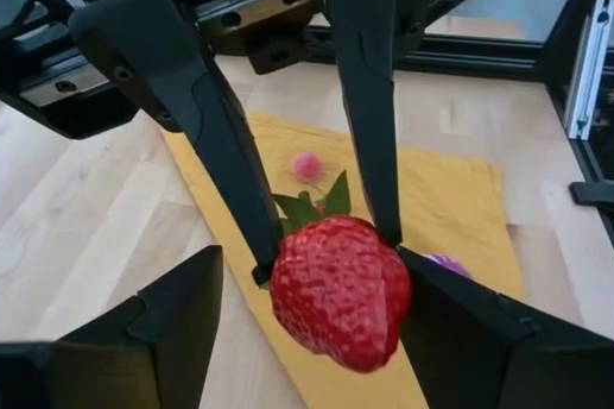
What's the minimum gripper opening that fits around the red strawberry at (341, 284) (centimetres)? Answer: 2.9 centimetres.
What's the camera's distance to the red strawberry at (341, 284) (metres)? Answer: 0.078 metres.
